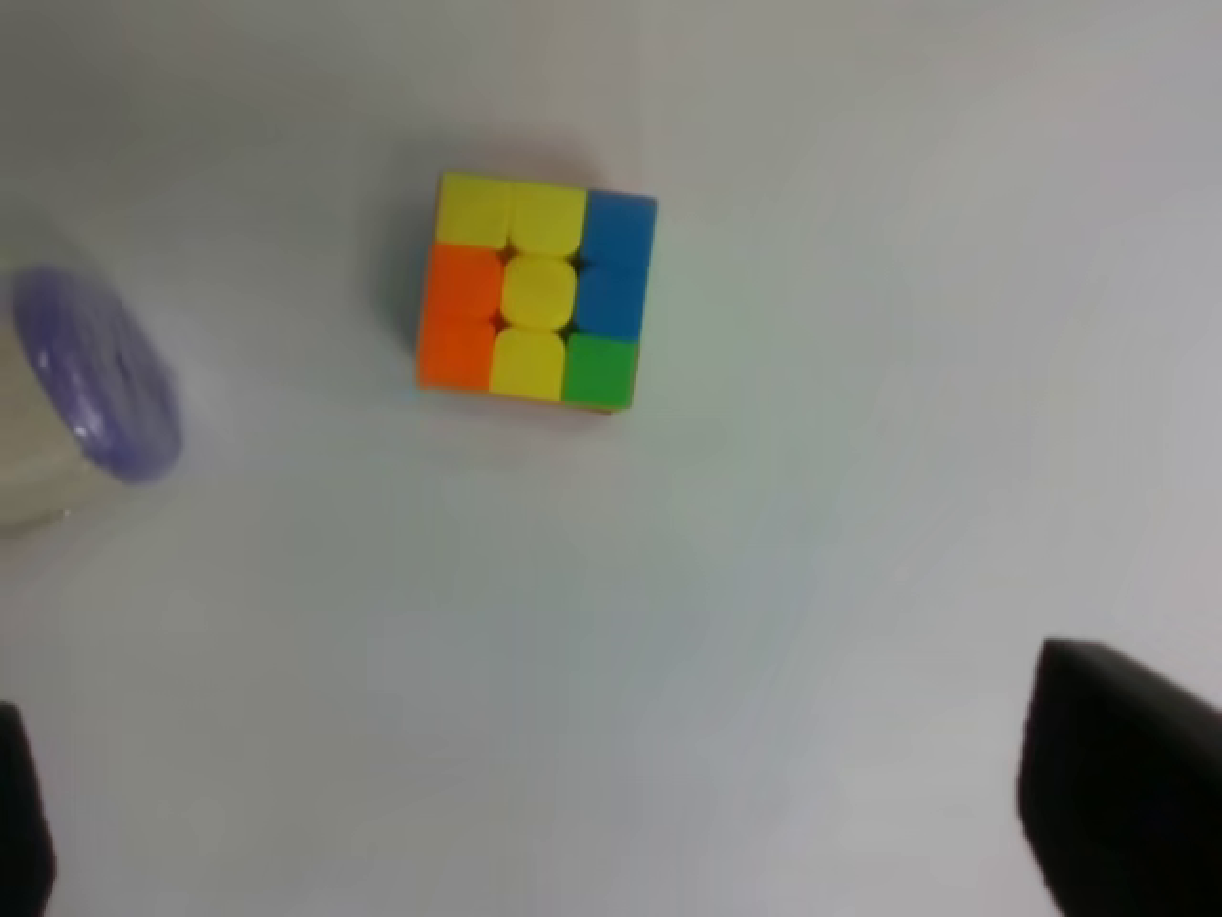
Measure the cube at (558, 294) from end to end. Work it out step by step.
Real size ≈ 5.5 cm
Opposite edges: (428, 277), (643, 306)
Size in pixels = √((643 − 428)² + (306 − 277)²) = 217 px
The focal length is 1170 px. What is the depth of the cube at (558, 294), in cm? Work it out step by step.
Distance = focal length × real size / size in pixels = 1170 × 5.5 / 217 = 29.7 cm
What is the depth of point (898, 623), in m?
0.369
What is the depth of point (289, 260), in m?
0.348
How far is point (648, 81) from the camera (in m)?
0.348
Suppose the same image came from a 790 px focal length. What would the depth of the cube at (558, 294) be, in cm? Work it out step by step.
Distance = focal length × real size / size in pixels = 790 × 5.5 / 217 = 20.0 cm
